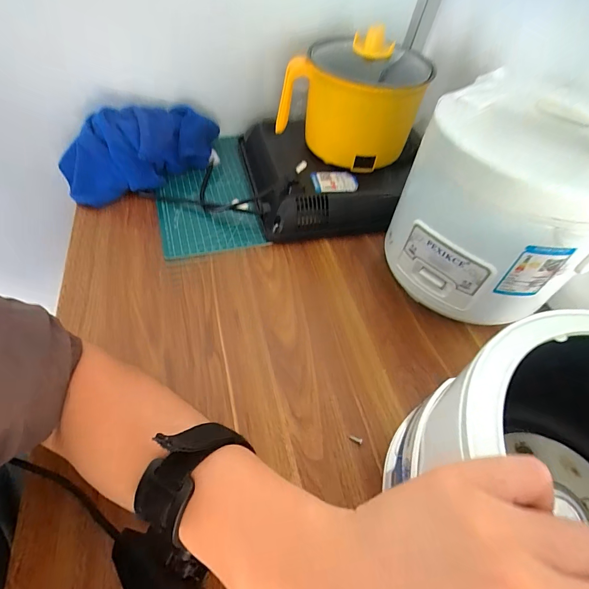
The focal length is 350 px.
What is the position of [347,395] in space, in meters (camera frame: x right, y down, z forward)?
(0.055, 0.105, 0.367)

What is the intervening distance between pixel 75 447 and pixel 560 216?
0.417 metres

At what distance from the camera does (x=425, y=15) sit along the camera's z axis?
1.943ft

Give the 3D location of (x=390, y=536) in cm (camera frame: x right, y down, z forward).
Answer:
(4.0, 10.0, 14.5)

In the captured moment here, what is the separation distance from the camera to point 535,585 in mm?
116

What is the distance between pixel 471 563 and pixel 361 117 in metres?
0.491

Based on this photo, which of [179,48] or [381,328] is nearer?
[381,328]

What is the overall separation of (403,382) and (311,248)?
0.216 metres

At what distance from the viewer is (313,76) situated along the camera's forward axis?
0.468m

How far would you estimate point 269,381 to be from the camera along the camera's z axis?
0.366 m

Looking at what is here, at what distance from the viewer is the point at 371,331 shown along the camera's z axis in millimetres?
422

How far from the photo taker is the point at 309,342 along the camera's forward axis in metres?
0.406

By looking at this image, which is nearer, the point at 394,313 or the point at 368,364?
the point at 368,364

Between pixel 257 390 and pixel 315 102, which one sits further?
pixel 315 102

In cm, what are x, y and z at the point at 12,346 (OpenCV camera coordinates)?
(-17.6, 3.2, 21.9)

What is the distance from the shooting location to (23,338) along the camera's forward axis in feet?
0.752

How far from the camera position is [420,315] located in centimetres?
43.3

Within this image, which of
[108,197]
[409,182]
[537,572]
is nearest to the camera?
[537,572]

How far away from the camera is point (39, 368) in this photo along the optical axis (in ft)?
0.749

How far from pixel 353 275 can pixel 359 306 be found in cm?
5.2

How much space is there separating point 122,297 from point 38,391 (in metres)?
0.212

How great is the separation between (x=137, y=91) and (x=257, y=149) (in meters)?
0.340

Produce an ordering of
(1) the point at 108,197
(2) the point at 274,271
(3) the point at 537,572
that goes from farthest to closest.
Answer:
1. (1) the point at 108,197
2. (2) the point at 274,271
3. (3) the point at 537,572
